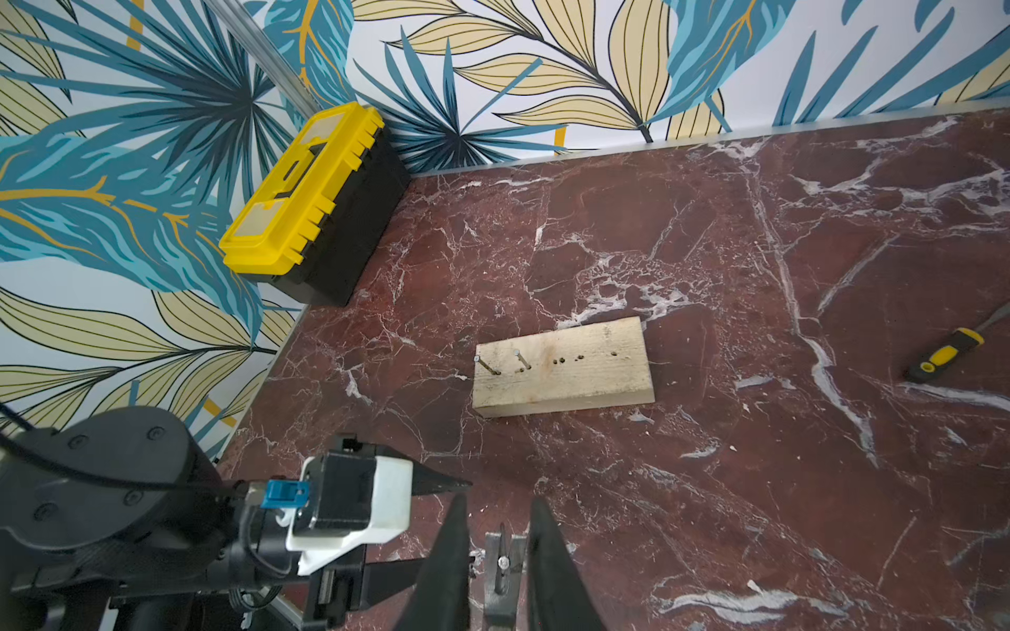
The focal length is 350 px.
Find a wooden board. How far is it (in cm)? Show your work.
Location: (591, 362)
Edges: (474, 375), (647, 359)
Size in the image = √((647 − 474)² + (375 − 359)²) = 174 px
Physical size ≈ 19.9 cm
Depth = focal length × physical size / size in the image = 350 × 19.9 / 174 = 40.0 cm
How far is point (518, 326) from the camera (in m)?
0.502
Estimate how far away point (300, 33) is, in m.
0.646
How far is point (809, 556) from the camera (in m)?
0.285
